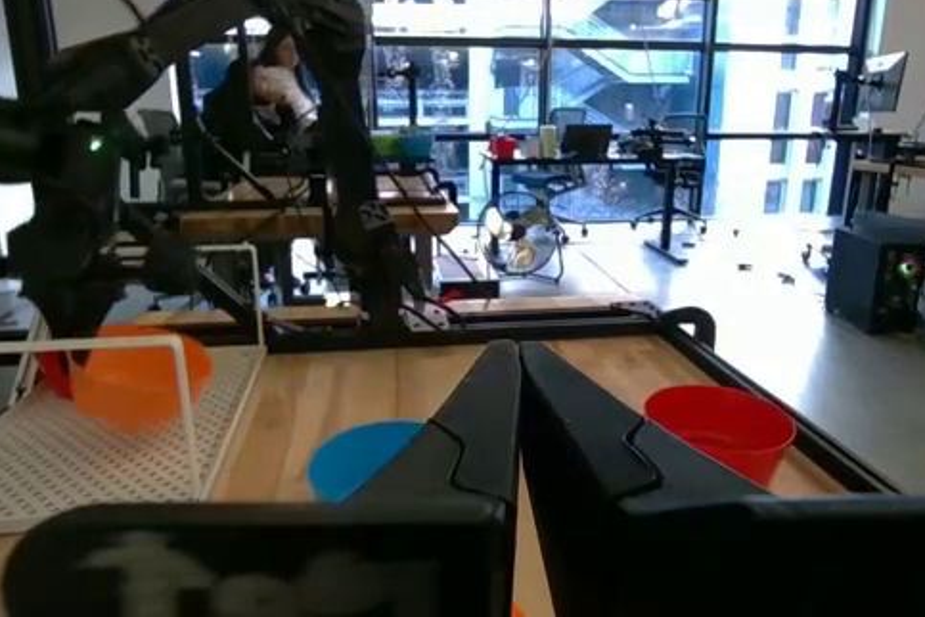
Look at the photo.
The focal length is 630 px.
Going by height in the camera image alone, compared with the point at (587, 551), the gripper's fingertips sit higher.
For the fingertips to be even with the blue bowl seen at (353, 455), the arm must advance 304mm.
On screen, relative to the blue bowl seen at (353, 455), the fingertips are higher.
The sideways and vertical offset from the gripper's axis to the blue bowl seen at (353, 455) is 103mm to the left and 249mm down.
